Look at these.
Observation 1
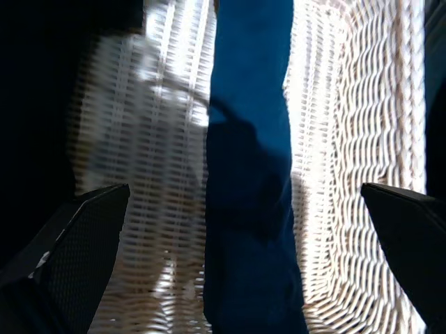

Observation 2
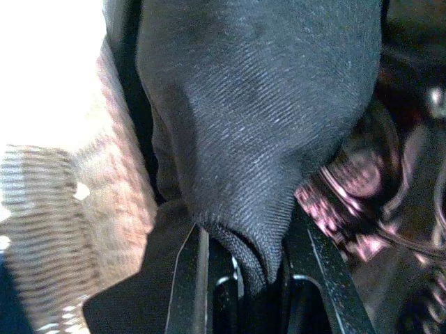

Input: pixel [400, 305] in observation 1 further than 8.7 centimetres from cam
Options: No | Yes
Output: Yes
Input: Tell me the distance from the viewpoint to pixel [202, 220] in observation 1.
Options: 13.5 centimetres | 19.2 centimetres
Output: 19.2 centimetres
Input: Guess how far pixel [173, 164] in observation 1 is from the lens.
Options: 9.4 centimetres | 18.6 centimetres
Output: 18.6 centimetres
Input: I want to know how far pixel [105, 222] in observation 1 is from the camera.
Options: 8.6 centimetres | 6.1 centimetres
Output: 8.6 centimetres
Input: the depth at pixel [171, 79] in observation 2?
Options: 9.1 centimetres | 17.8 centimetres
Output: 9.1 centimetres
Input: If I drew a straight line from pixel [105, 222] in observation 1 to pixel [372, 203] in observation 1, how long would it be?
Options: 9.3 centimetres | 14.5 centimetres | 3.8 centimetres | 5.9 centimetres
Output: 9.3 centimetres
